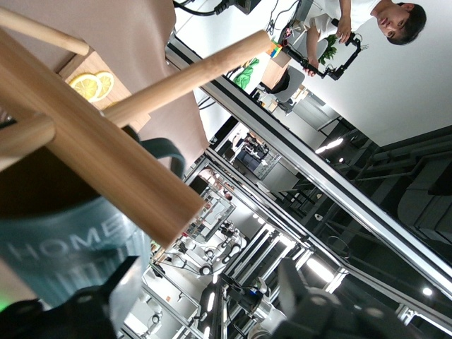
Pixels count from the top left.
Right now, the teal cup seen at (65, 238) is 84 mm from the gripper tips.
